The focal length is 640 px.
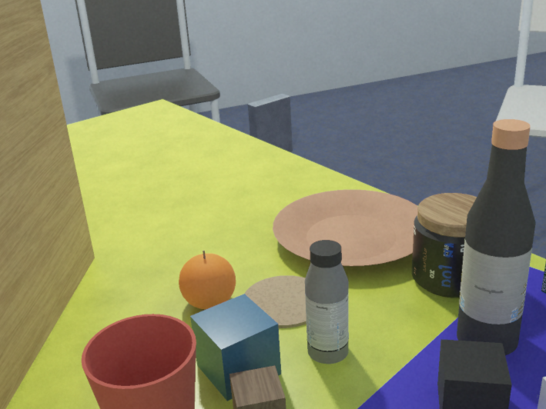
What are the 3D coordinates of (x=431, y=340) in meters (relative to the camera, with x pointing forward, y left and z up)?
(0.665, -0.164, -0.140)

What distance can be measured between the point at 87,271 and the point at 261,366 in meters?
0.32

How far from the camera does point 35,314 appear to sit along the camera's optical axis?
674 mm

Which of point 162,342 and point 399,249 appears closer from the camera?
point 162,342

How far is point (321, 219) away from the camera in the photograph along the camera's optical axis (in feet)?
2.96

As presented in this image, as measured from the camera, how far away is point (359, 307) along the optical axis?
721 millimetres

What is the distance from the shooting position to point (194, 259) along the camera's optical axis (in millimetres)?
720

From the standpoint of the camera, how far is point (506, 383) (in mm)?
530

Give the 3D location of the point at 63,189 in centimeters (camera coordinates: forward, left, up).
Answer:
(75.2, 24.8, 1.8)

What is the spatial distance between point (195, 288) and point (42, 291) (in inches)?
6.51

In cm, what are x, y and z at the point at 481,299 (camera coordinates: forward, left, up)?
(61.2, -19.8, -9.0)

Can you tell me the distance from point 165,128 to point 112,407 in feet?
2.84

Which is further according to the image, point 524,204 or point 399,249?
point 399,249

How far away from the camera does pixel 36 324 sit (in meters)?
0.68

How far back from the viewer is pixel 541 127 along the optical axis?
72.26 inches

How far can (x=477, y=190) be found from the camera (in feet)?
8.28

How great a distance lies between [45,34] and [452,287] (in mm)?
535

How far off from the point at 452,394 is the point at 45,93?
20.52 inches

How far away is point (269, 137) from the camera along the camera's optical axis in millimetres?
2872

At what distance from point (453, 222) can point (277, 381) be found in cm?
26.5
